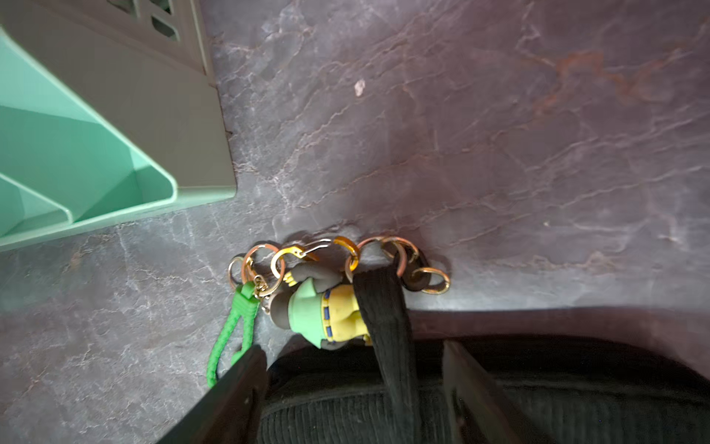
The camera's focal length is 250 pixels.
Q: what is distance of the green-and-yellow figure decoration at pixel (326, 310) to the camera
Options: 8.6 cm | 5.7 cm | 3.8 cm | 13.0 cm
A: 13.0 cm
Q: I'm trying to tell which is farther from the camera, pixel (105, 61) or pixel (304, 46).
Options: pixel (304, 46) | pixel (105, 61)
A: pixel (304, 46)
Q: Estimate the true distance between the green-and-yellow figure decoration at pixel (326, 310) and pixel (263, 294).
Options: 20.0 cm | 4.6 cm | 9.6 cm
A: 4.6 cm
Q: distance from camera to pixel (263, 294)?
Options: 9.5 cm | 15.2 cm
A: 15.2 cm
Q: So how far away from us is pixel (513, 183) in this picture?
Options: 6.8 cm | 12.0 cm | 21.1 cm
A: 12.0 cm
